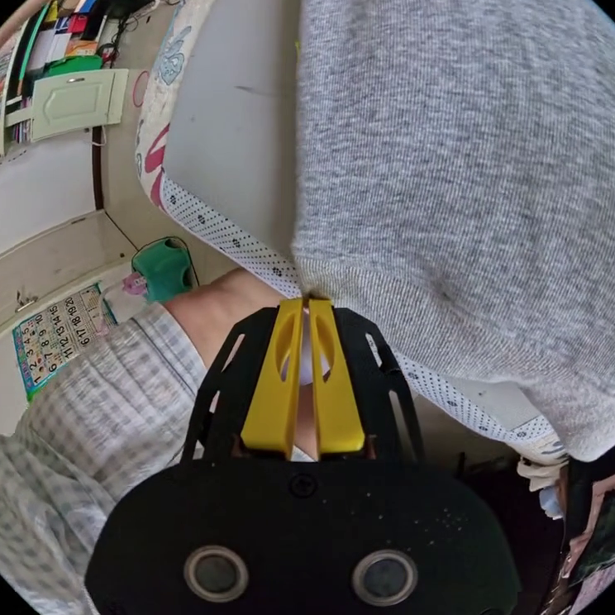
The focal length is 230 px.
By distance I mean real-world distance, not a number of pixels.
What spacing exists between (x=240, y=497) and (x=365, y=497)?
0.03m

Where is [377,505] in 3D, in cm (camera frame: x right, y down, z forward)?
(1.6, 4.4, 3.9)

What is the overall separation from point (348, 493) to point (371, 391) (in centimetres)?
3.5

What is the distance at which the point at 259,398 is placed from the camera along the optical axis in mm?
70

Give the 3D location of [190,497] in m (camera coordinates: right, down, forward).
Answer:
(-0.028, 0.044, 0.039)

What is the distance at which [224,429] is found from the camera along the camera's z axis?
6.1 cm

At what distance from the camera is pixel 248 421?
0.06 meters

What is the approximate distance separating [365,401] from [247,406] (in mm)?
37

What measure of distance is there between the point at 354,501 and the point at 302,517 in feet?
0.04

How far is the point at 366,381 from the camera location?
7.5 centimetres

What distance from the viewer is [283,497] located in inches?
1.64

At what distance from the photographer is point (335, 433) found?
0.06 metres

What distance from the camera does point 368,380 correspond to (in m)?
0.08

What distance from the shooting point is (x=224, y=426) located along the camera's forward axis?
0.203 feet

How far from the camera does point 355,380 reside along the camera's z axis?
7.6 centimetres

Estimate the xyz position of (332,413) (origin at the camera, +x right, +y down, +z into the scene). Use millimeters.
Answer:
(8, 32, 66)
